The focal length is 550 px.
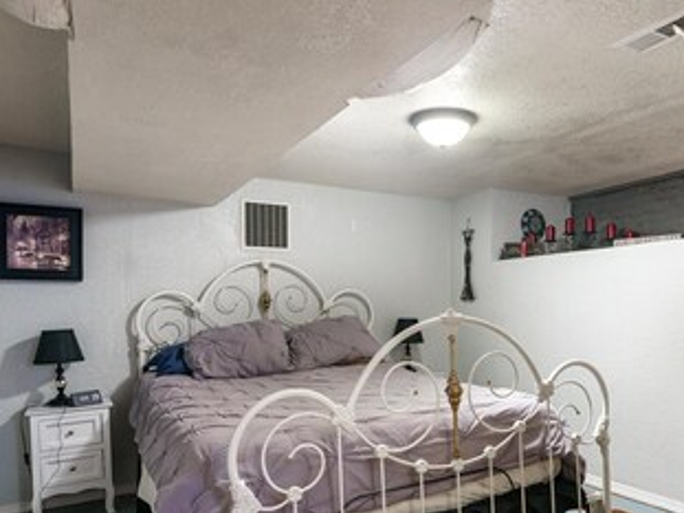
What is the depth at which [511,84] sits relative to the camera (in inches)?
95.2

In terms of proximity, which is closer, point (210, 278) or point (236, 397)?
point (236, 397)

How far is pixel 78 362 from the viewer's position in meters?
3.63

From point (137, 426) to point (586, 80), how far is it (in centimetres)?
299

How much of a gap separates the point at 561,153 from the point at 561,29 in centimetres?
165

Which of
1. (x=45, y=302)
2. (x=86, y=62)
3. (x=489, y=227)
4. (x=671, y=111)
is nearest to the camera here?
(x=86, y=62)

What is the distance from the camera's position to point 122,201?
12.9 feet

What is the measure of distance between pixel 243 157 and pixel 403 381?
1.59 meters

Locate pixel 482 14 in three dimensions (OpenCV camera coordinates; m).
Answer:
(0.48, -0.79, 1.82)

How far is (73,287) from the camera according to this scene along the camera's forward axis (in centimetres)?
378

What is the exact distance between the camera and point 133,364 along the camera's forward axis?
152 inches

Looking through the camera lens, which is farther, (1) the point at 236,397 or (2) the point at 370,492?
(1) the point at 236,397

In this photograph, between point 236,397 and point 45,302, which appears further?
point 45,302

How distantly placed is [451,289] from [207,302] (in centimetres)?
212

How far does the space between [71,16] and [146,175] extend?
1.72 metres

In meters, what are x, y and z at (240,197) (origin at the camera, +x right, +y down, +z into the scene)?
(-0.70, -0.42, 4.28)

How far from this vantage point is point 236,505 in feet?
5.73

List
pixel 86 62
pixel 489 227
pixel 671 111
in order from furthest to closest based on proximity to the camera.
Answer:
pixel 489 227
pixel 671 111
pixel 86 62

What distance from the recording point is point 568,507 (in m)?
2.35

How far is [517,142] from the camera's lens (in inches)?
127

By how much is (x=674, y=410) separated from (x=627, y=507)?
64 cm

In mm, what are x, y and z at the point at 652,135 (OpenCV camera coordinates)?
(1799, -693, 2996)

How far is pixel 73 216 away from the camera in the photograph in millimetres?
3786
